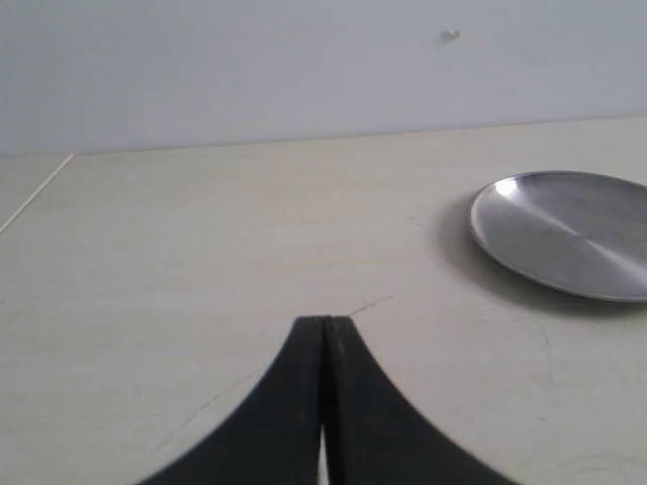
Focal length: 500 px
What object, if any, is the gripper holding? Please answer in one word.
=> Nothing
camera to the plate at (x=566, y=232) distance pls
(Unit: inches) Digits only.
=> 18.0
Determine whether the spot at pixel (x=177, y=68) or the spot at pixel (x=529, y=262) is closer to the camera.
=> spot at pixel (x=529, y=262)
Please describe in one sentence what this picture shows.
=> The picture shows a round, shiny metal plate resting on the right side of a pale, light-coloured surface in front of a plain wall, with the dark gripper visible at the bottom.
